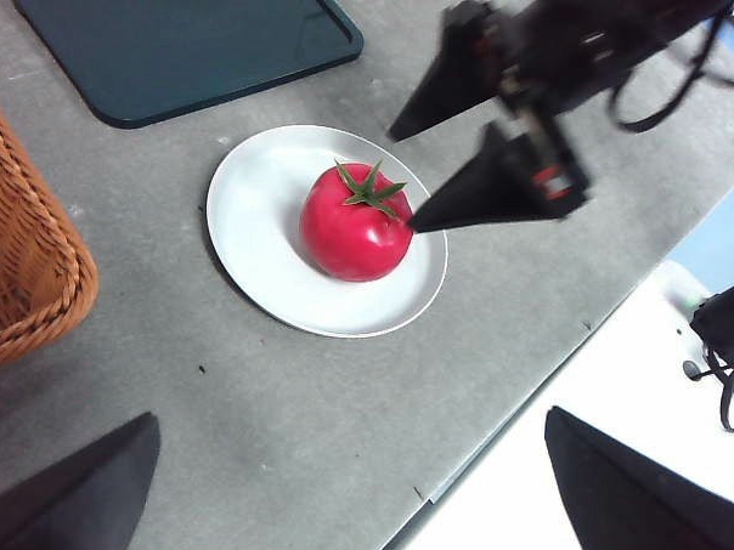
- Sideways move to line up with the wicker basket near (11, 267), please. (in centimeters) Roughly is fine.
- Approximately 20 cm left.
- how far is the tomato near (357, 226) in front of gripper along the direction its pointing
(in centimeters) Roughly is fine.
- 26 cm in the pointing direction.
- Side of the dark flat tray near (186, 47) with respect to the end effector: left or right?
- I'd say left.
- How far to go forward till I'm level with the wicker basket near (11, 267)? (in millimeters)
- 199 mm ahead.
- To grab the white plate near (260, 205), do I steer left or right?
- That's left.
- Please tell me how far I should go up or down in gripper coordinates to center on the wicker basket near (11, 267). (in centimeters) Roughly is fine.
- For the arm to point straight at the wicker basket near (11, 267), its up/down shift in the tool frame is 3 cm down.
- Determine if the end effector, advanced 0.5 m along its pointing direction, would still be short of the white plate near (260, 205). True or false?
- False
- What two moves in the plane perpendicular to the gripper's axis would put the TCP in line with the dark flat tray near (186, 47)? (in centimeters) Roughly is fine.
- It's 14 cm left and 10 cm up in the gripper's frame.
